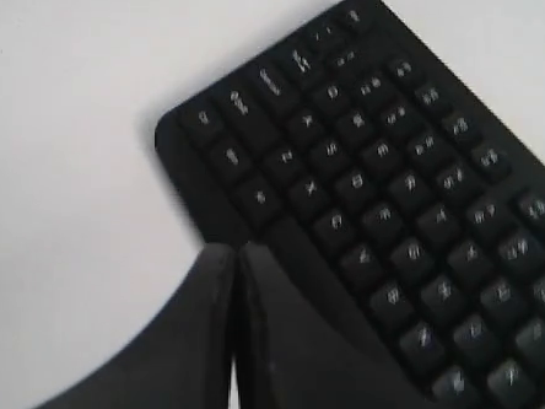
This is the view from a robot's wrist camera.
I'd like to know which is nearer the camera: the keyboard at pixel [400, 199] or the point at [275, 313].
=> point at [275, 313]
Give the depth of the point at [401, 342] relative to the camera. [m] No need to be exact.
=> 0.25
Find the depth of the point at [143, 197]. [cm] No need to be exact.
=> 30
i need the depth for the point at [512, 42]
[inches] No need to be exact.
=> 13
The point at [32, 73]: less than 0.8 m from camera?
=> yes
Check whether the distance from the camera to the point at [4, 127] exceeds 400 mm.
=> no
